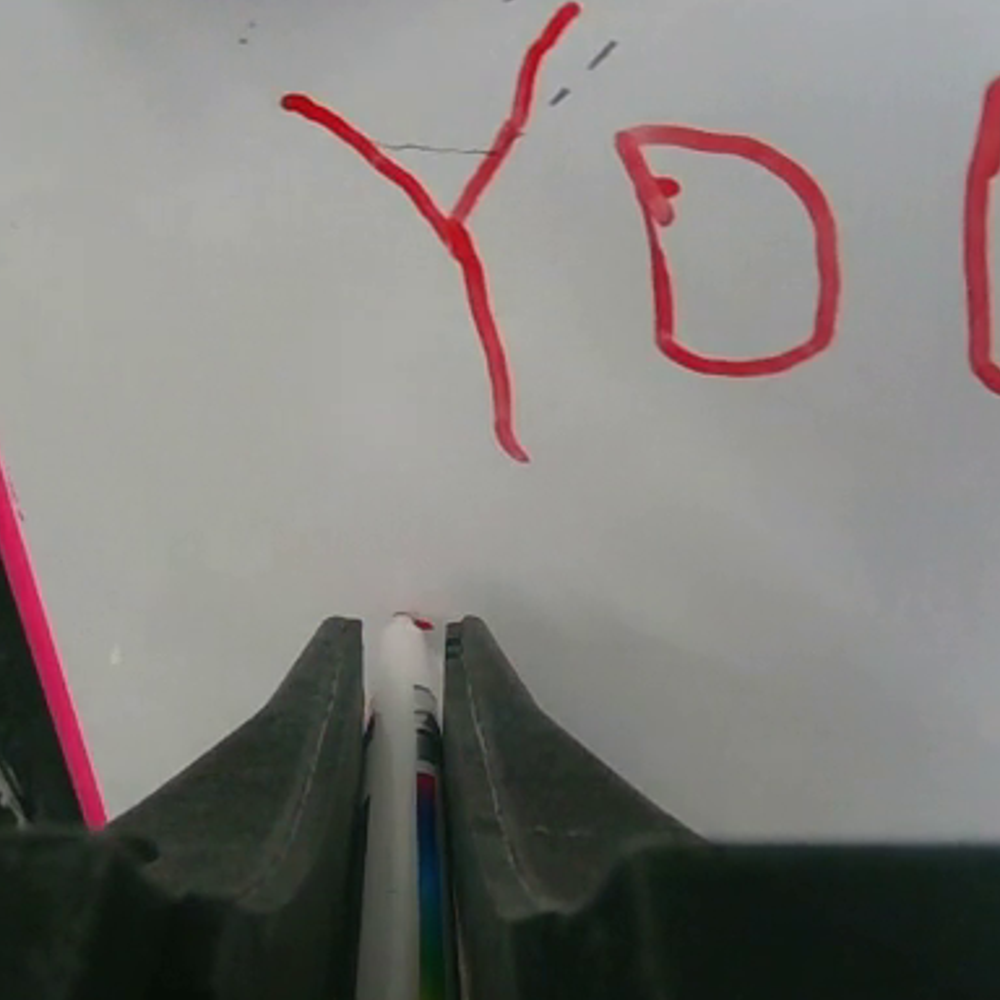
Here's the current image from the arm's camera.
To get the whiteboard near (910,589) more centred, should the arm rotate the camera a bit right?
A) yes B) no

A

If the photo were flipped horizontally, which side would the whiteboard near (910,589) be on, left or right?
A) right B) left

B

